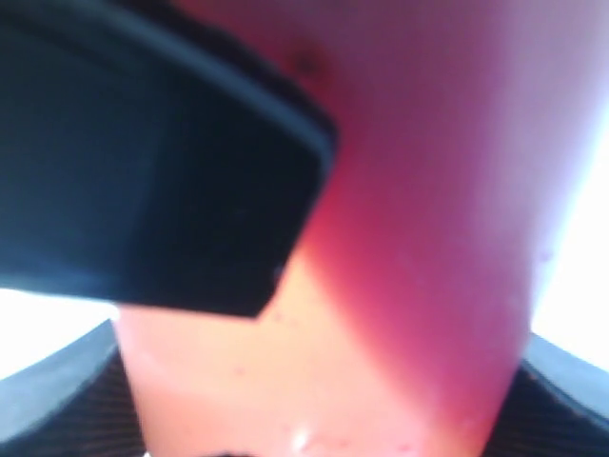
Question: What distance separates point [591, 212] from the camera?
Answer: Approx. 40.3 cm.

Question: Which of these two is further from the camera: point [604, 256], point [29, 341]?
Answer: Point [29, 341].

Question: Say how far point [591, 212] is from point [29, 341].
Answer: Approx. 58.3 cm.

